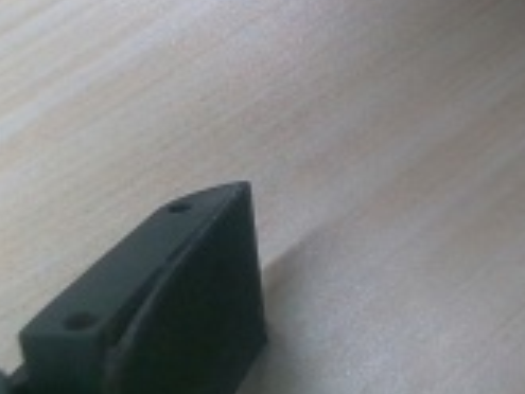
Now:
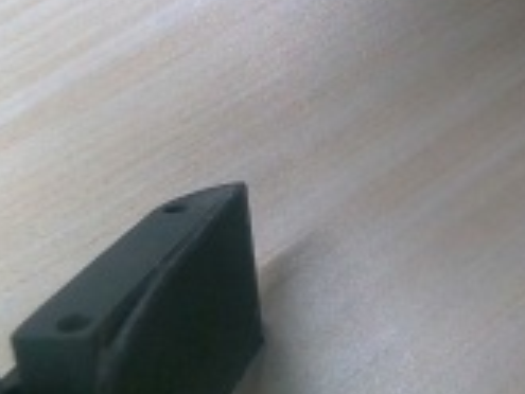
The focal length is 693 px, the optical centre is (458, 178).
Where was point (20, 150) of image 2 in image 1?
out of view
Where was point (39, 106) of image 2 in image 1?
[16, 136]
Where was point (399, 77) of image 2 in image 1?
[383, 95]
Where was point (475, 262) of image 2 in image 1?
[466, 282]
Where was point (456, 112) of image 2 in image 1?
[442, 129]
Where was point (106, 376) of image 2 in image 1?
on the gripper
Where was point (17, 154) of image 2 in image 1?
out of view
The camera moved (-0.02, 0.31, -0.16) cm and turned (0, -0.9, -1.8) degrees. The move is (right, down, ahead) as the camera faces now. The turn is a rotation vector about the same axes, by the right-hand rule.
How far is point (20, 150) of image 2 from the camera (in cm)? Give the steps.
Match in image 1: out of view, so can't triangulate
Depth by eye: about 11.9 cm
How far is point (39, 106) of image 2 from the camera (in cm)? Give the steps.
Match in image 1: (16, 136)
Lens distortion: small
Without the rotation = (16, 136) rotated by (0, 0.9, 1.8) degrees = (33, 123)
Parallax in y = 123 - 106 = 17 px
Pixels from centre = 123 - 178 = -55 px
Depth = (focal length * move down - pixels from centre * move ahead) / parallax = (693 * 0.31 - (-55) * (-0.16)) / 17 = (214.83 - 8.8) / 17 = 206.03 / 17 = 12.1 cm
